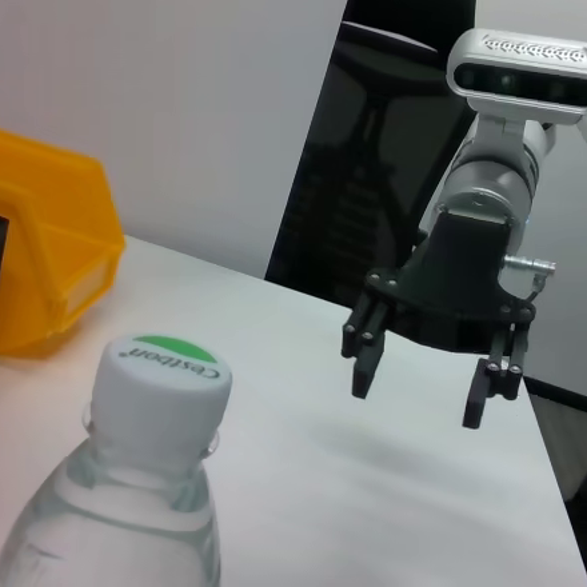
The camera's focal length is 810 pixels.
Depth of the bottle cap from the viewer, in millimeters? Tell me briefly.
It's roughly 183 mm from the lens.
Edge to edge, how wide is the bottle cap, in millimeters? Tell me briefly.
It's about 31 mm across.
